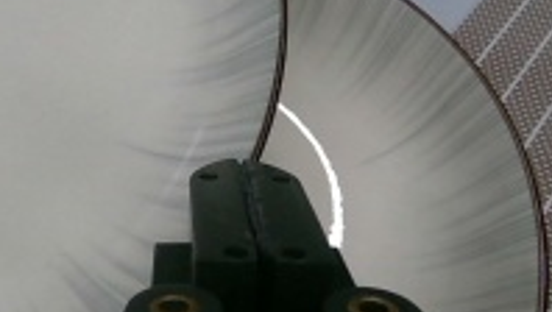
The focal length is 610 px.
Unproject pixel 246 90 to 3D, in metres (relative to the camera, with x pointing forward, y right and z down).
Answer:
(0.143, -0.007, -0.015)

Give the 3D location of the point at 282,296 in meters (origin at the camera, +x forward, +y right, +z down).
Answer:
(0.076, 0.001, 0.018)

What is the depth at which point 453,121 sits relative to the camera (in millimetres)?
147

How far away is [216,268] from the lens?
7.6 centimetres

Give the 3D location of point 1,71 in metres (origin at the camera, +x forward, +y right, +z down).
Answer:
(0.154, -0.073, -0.023)

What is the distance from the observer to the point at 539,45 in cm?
21.1

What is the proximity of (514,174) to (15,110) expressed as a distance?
0.391 feet

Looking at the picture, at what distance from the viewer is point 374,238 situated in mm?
151

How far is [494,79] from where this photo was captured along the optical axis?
0.659 ft

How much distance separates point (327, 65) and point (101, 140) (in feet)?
0.21

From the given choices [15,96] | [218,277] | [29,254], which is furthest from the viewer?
[15,96]

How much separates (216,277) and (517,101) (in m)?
0.15

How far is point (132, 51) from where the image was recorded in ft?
0.53

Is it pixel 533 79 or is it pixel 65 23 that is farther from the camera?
pixel 533 79

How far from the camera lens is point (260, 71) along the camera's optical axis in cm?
14.2

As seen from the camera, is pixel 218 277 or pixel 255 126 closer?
pixel 218 277

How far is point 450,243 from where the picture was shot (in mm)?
141

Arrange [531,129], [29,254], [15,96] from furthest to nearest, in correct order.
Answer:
[531,129] > [15,96] > [29,254]

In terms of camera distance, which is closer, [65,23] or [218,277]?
[218,277]

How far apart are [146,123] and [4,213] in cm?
4.1

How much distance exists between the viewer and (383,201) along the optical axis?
0.503 ft

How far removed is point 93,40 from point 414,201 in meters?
0.09
